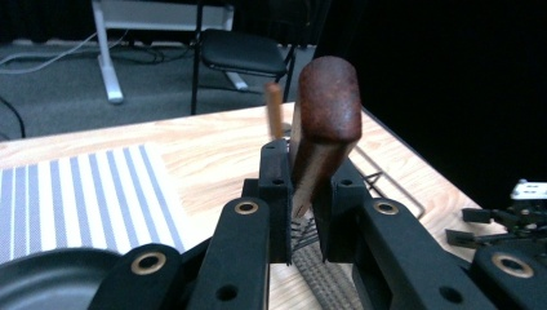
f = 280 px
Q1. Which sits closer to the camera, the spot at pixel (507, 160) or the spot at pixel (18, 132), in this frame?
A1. Closer: the spot at pixel (507, 160)

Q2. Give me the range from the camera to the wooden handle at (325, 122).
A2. About 5.8 centimetres from the camera.

